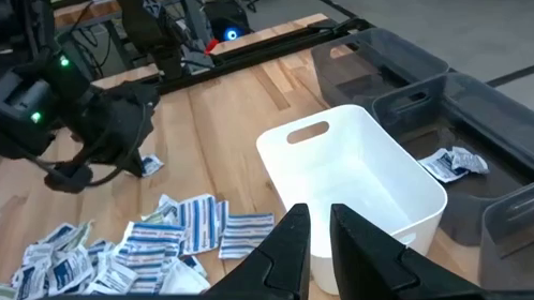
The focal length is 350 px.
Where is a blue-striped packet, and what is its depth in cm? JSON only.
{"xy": [199, 209], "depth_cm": 44.5}
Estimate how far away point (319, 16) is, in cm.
87.7
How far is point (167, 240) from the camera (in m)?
0.410
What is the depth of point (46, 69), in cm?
34.9
